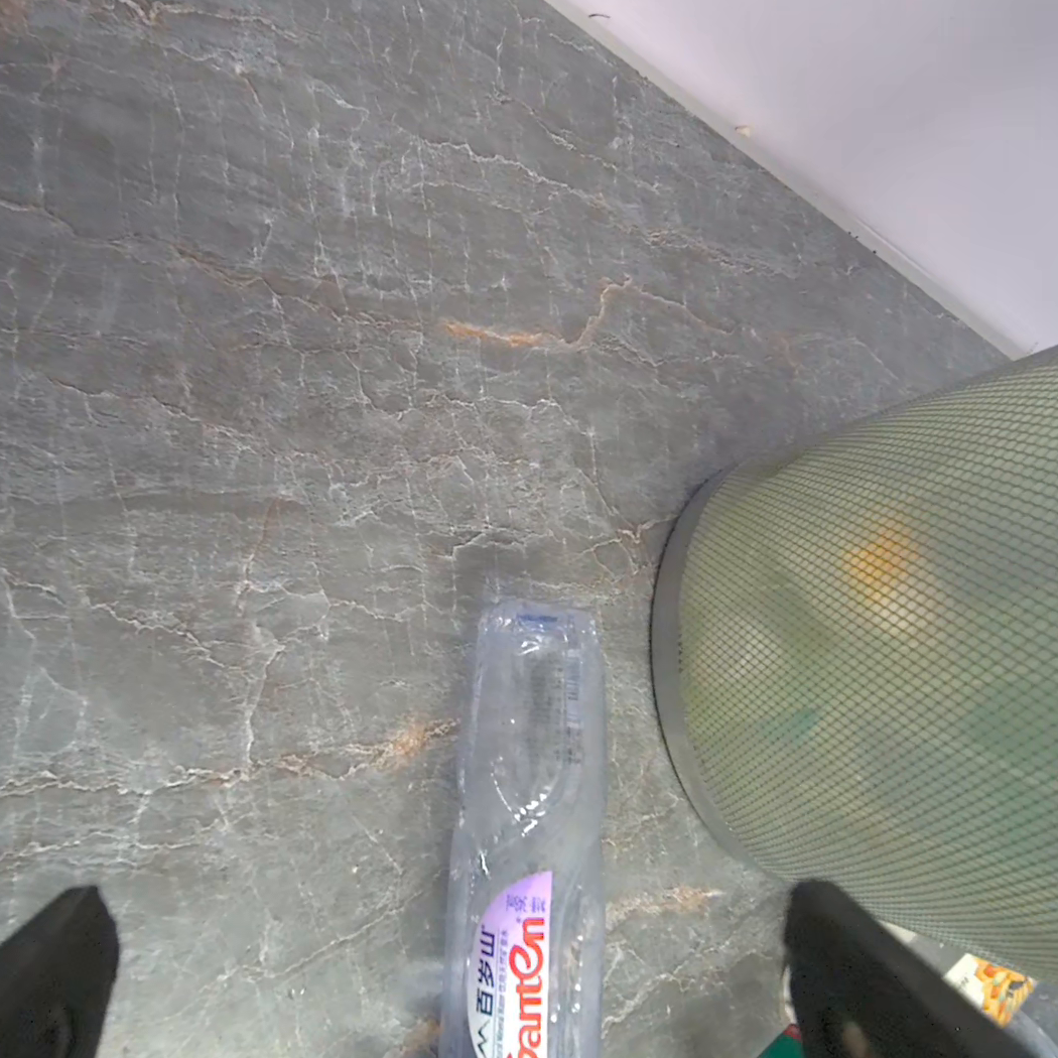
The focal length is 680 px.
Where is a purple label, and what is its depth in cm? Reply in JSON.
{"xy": [513, 931], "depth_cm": 22.4}
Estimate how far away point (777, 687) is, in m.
0.274
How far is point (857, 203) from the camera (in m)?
0.478
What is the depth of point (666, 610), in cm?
32.8
